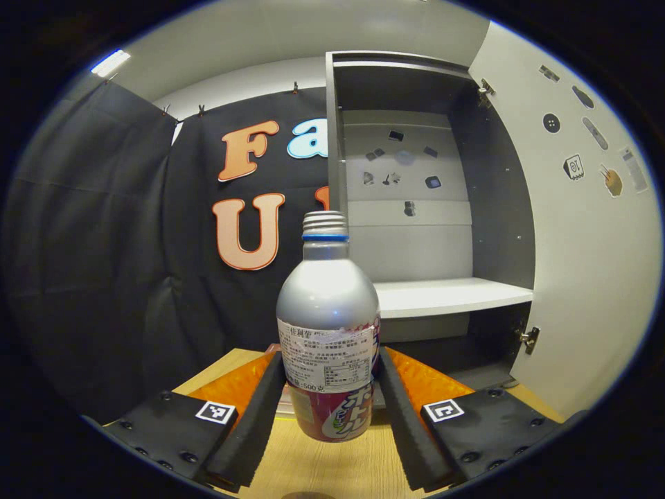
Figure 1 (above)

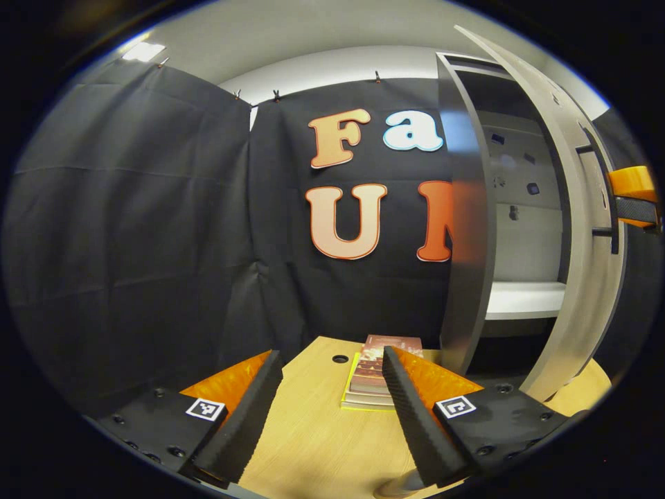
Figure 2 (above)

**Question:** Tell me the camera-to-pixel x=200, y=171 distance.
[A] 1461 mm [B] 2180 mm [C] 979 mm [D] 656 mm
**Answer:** D

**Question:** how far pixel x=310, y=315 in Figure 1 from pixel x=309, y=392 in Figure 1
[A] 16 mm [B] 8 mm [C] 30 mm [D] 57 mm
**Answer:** D

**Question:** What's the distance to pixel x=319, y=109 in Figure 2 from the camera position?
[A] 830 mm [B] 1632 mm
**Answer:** A

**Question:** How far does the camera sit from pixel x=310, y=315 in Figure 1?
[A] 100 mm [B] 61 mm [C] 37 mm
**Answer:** A

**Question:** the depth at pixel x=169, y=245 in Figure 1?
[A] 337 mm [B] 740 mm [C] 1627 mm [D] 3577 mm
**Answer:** B

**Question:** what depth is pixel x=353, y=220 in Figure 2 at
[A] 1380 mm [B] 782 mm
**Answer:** B

